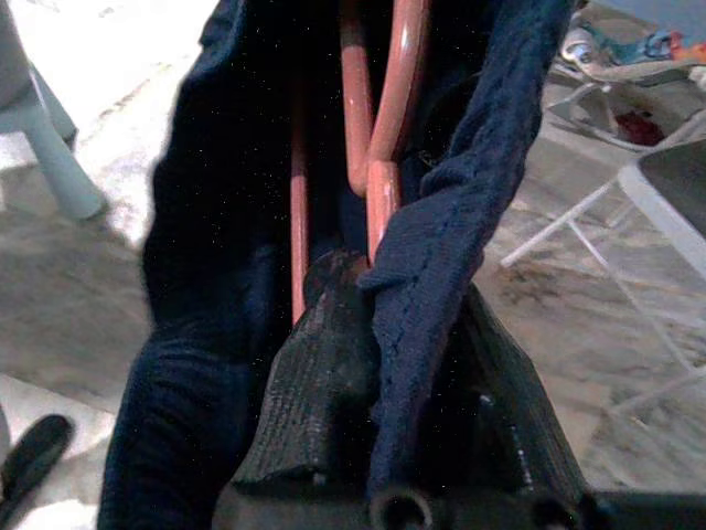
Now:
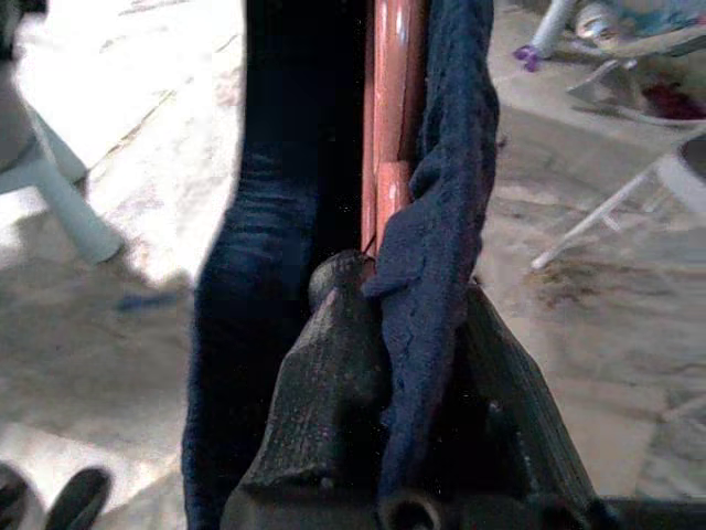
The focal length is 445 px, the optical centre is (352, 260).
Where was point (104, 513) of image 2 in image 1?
[64, 459]
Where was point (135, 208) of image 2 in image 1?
[121, 171]
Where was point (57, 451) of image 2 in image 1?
[22, 395]
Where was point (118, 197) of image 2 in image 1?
[106, 159]
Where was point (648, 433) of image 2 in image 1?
[592, 425]
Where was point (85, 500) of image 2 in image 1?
[46, 445]
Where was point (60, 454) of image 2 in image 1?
[24, 398]
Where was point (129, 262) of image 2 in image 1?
[111, 222]
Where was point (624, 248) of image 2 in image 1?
[586, 257]
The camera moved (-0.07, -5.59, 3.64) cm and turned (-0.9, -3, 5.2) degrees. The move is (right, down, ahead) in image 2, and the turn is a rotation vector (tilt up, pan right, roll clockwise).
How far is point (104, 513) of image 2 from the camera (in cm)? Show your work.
In image 1: (64, 459)
Lens distortion: small
Without the rotation = (64, 459) rotated by (0.9, 3, -5.2) degrees = (116, 468)
Disparity in y = 468 - 513 = -45 px
Pixels from centre = 468 - 260 = 208 px
Depth = (focal length · move down - pixels from centre · move ahead) / disparity = (445 · (-5.59) - 208 · 3.64) / (-45) = (-2487.55 - 757.12) / (-45) = -3244.67 / (-45) = 72.1 cm
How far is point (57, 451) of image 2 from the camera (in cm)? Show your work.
In image 1: (22, 395)
Lens distortion: small
Without the rotation = (22, 395) rotated by (0.9, 3, -5.2) degrees = (71, 410)
Disparity in y = 410 - 451 = -41 px
Pixels from centre = 410 - 260 = 150 px
Depth = (focal length · move down - pixels from centre · move ahead) / disparity = (445 · (-5.59) - 150 · 3.64) / (-41) = (-2487.55 - 546) / (-41) = -3033.55 / (-41) = 74.0 cm
